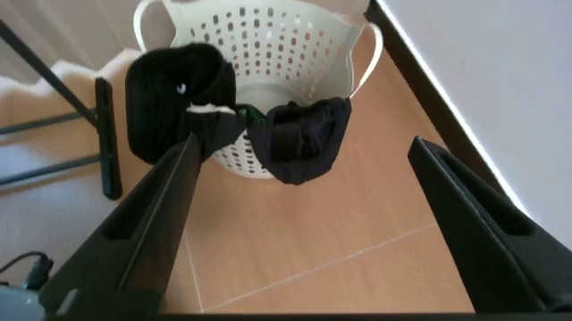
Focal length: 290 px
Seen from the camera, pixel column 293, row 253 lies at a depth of 74.9 cm.
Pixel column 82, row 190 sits 78.6 cm from the camera.
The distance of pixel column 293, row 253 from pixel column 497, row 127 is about 62.4 cm.
